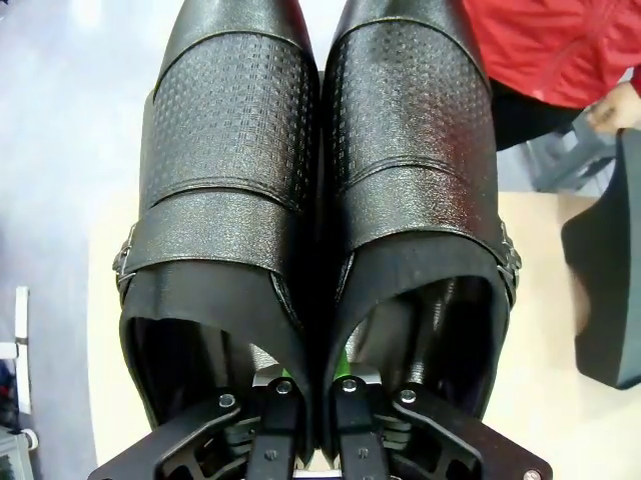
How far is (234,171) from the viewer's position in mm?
125

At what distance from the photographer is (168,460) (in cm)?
8.2

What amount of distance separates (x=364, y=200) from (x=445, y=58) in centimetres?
7.6

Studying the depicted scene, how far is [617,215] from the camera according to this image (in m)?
0.25

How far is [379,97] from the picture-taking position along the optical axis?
0.447ft

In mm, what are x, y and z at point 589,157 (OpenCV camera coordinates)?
(992, -323, 1047)

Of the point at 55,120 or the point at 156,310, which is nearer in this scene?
the point at 156,310

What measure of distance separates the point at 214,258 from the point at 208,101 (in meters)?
0.07

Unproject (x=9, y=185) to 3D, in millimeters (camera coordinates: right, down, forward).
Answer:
(-1362, -264, 1162)

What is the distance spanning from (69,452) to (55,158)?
117.2 centimetres

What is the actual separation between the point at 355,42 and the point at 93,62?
5.686ft

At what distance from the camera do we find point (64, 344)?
105.9 cm

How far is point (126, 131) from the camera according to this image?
4.050ft

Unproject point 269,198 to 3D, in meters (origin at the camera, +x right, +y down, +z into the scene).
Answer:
(-0.017, -0.017, 0.126)

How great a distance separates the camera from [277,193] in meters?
0.13

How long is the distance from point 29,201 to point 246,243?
1579 millimetres

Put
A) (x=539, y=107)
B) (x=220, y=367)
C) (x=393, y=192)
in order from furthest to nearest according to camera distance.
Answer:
(x=539, y=107) > (x=220, y=367) > (x=393, y=192)

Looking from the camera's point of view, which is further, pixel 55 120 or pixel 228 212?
pixel 55 120

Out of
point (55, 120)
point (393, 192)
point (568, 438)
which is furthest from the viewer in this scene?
point (55, 120)

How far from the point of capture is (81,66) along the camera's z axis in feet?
4.23

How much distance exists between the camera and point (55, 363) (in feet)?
3.41

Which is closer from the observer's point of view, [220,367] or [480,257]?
[480,257]

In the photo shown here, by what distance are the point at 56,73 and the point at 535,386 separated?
202.3 centimetres
